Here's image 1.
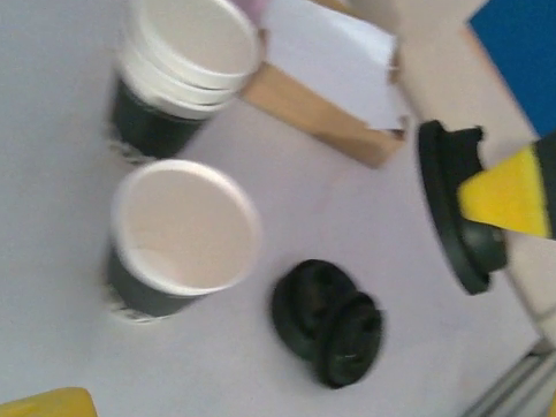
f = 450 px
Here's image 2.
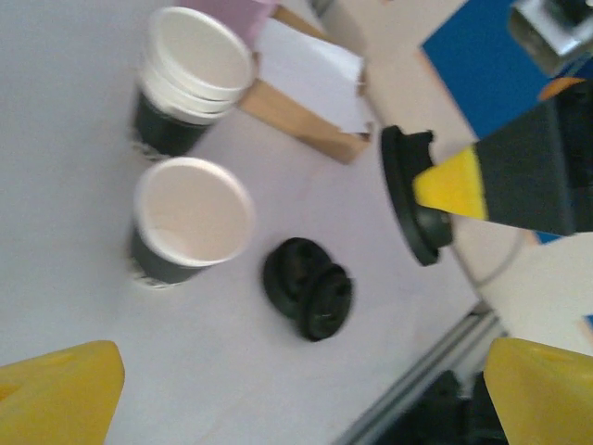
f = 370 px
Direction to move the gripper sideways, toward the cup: left.
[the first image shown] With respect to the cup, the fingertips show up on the right side of the frame.
